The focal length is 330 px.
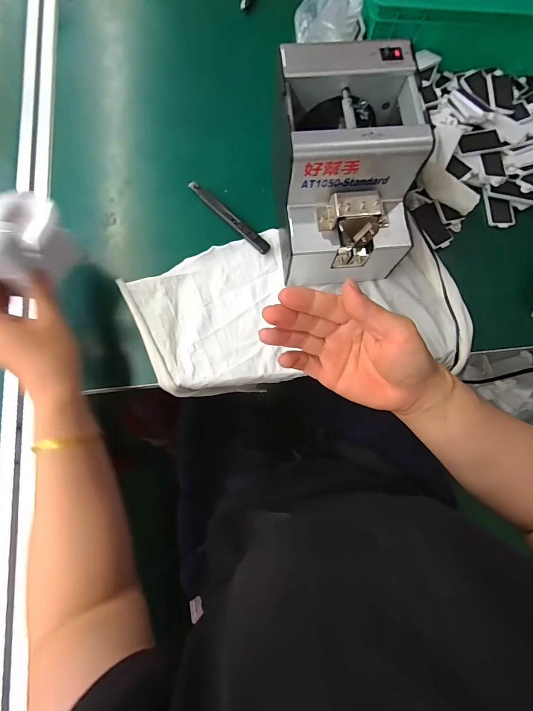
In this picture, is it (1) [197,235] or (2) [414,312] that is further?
(1) [197,235]

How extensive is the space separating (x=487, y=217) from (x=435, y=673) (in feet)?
1.561

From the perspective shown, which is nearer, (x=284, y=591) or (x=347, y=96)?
(x=284, y=591)

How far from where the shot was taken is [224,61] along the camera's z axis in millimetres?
544

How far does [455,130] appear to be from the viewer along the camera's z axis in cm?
41.1

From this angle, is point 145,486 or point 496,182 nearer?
point 496,182

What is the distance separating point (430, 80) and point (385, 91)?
0.598ft

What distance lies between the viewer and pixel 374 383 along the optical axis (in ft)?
0.921

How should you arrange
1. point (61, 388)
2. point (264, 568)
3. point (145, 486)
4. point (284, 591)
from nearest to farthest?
point (284, 591) < point (264, 568) < point (61, 388) < point (145, 486)

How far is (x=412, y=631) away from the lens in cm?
18.4

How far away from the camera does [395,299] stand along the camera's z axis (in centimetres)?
40.2

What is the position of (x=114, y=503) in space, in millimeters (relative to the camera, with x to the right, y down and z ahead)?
(-149, 146, 322)

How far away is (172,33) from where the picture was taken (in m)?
0.523

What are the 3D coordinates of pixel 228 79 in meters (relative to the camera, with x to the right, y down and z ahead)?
(-0.065, -0.470, 0.559)

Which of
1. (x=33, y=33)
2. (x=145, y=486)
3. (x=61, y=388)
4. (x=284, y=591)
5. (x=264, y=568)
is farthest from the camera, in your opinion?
(x=145, y=486)

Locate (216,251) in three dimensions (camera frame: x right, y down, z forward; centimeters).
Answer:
(-6.3, -12.8, 40.6)

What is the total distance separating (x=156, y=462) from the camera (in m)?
0.967

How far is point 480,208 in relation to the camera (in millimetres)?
430

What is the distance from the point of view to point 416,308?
392mm

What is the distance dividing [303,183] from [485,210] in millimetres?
283

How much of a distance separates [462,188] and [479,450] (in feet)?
1.023

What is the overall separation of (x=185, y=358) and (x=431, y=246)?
0.331m
